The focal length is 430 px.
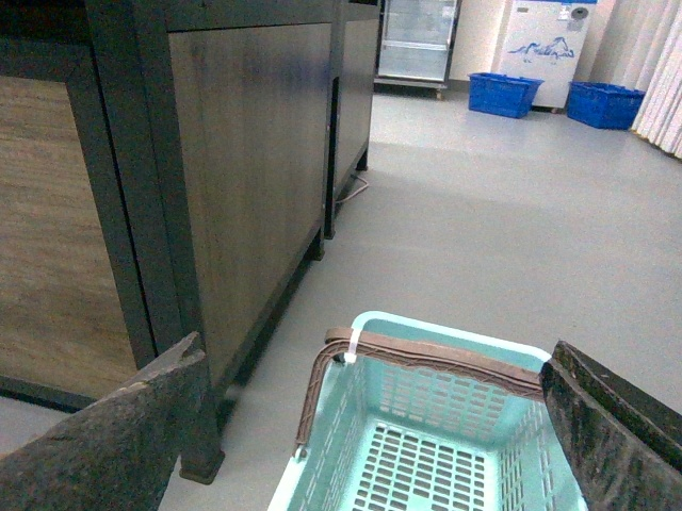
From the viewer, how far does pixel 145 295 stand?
0.45 metres

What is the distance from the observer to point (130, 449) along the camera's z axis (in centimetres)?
7.2

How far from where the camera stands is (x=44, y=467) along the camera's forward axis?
2.37 inches

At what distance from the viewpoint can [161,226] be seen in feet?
1.29

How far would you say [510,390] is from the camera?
0.39m

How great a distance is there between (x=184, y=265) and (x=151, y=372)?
1.221 feet

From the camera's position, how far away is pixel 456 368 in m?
0.40

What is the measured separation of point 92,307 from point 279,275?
1.127 feet

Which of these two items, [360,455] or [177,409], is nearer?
[177,409]

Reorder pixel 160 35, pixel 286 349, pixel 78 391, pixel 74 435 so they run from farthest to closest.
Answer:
pixel 286 349 > pixel 78 391 > pixel 160 35 > pixel 74 435

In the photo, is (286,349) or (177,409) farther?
(286,349)

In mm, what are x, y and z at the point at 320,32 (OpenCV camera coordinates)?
(-38, -432, 797)

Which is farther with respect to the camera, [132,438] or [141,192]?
[141,192]

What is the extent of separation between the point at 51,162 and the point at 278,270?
421 mm

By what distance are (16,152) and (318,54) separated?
56.6 cm

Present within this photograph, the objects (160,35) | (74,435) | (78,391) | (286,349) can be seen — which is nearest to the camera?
(74,435)

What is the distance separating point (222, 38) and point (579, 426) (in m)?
0.47

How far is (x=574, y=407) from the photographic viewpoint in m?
0.09

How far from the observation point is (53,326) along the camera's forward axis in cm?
52.4

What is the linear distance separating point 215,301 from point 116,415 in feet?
1.51

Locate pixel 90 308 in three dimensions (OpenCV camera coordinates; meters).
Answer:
(-0.290, 0.054, 0.488)

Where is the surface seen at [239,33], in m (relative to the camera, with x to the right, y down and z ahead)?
(-0.114, -0.256, 0.474)

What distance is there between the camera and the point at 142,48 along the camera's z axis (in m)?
0.32
